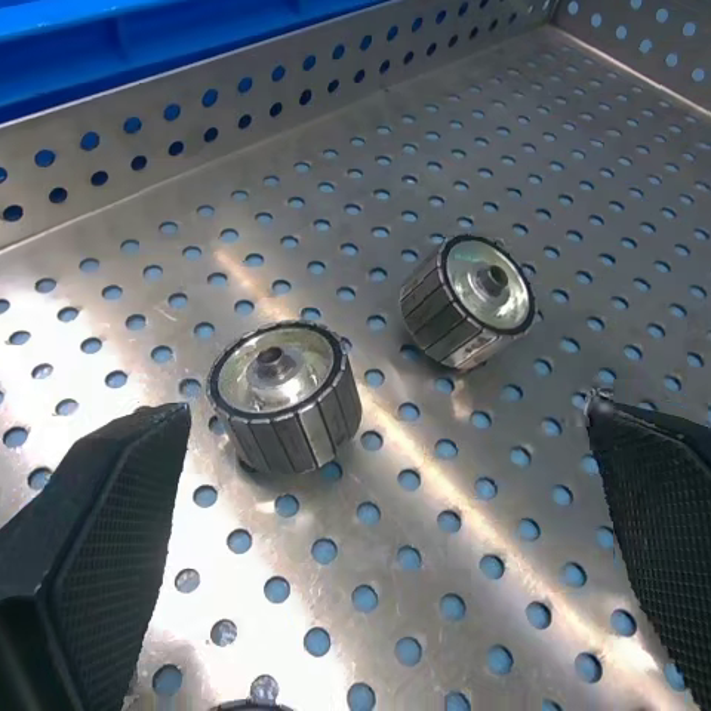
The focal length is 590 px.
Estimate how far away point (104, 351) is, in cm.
18.3
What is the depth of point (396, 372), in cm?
19.2
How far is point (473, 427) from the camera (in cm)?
18.3
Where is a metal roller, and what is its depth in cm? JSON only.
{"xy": [280, 385], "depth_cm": 15.1}
